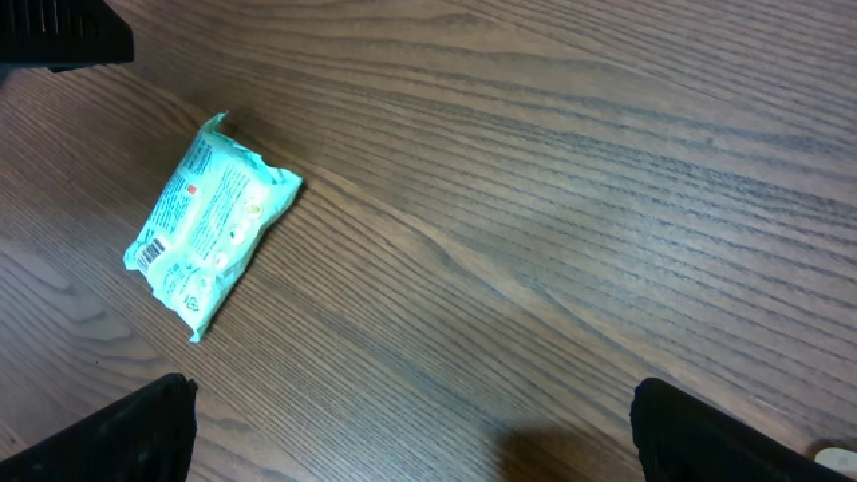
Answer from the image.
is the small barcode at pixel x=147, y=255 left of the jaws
Yes.
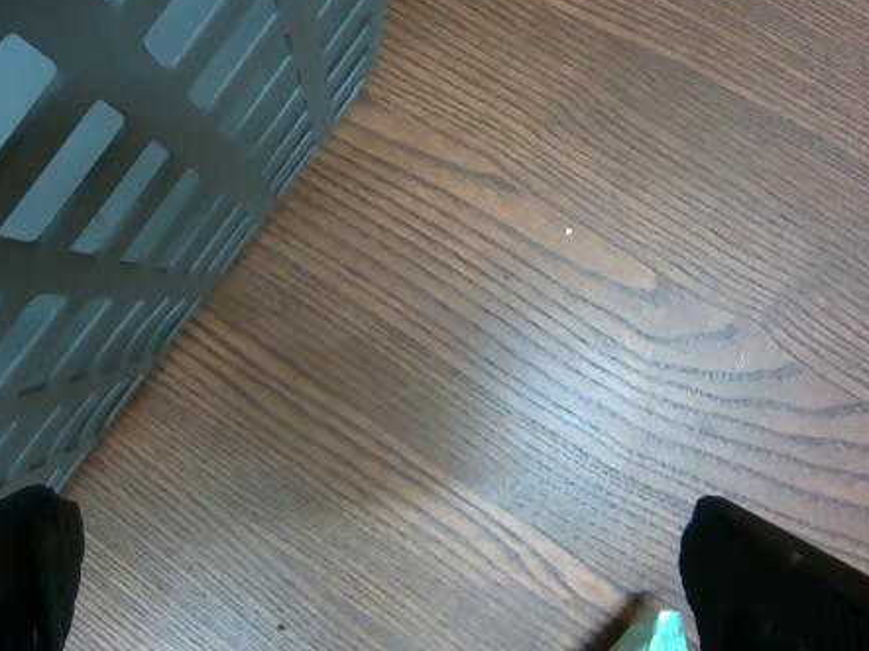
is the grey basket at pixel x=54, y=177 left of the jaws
Yes.
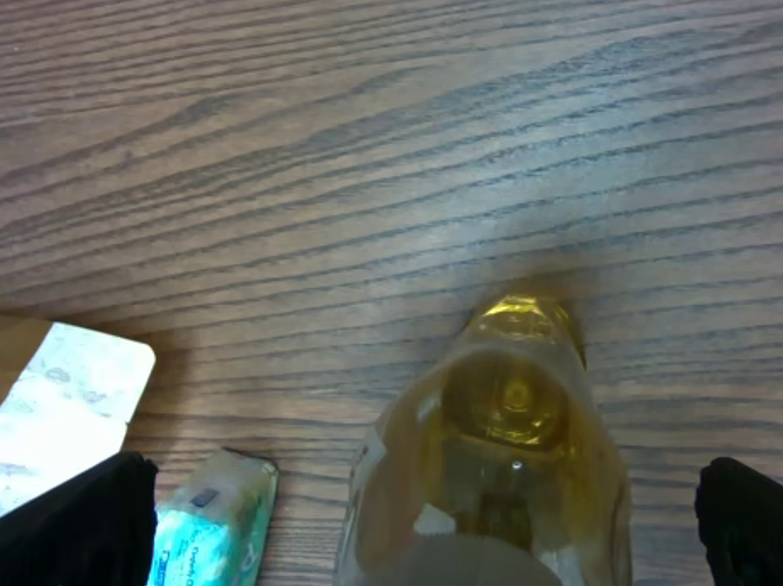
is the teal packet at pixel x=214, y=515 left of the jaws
Yes.
